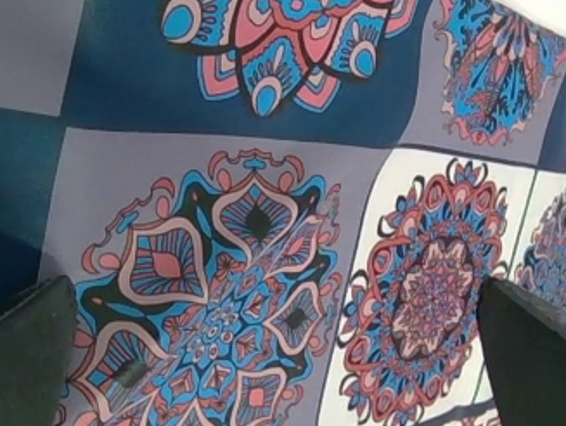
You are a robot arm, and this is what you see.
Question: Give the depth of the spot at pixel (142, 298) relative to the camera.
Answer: 6.6 inches

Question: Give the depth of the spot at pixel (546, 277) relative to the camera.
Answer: 13.4 inches

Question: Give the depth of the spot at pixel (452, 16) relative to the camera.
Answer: 8.8 inches

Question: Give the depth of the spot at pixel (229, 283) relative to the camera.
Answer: 7.3 inches

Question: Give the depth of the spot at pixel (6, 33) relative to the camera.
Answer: 5.0 inches

